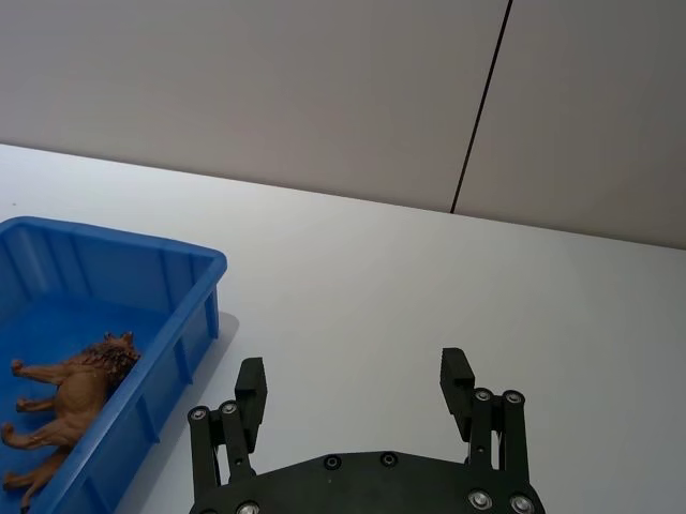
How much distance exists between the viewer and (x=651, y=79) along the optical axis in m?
0.439

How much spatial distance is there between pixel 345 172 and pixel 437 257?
0.173 metres

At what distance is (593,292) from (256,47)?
1.508ft

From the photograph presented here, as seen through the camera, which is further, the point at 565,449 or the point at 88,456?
the point at 565,449

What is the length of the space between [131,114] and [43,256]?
0.931 feet

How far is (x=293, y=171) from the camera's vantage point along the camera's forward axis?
0.564 metres

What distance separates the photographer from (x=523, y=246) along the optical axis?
19.61 inches

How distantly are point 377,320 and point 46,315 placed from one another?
276mm

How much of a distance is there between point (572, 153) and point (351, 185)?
0.888 feet

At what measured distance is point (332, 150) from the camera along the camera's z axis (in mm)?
538

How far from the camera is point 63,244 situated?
1.083ft

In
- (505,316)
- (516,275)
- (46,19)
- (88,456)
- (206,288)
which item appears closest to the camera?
(88,456)

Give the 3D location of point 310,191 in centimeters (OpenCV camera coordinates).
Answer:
(-4.2, -9.0, 57.4)

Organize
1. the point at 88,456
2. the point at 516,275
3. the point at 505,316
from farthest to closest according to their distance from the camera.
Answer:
the point at 516,275
the point at 505,316
the point at 88,456

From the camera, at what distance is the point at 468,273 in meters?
0.449

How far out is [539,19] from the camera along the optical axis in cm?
42.5

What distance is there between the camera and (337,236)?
0.483 metres

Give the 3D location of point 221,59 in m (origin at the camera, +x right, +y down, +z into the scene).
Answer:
(-0.141, -0.234, 0.494)

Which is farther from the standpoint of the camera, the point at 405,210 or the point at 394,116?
the point at 405,210

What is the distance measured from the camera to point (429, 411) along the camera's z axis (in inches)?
12.34

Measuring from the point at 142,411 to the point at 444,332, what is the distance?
0.250 metres

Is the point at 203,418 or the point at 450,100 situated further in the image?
the point at 450,100

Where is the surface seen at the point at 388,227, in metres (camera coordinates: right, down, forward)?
(0.056, -0.036, 0.506)
